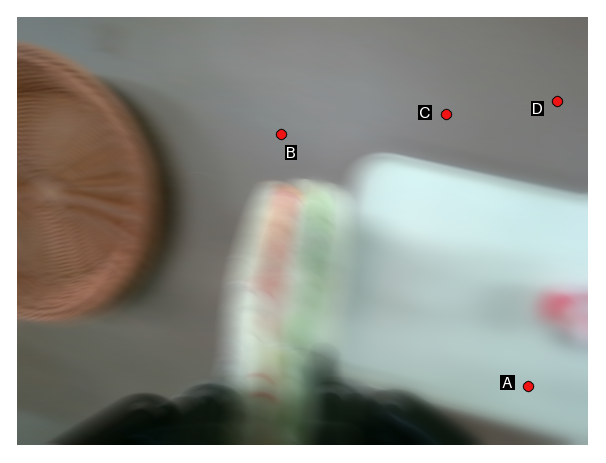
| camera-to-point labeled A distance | 38.8 cm |
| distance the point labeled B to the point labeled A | 39.4 cm |
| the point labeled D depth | 33.5 cm |
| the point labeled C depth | 34.9 cm |
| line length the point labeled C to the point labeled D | 10.3 cm |
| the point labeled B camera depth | 37.3 cm |
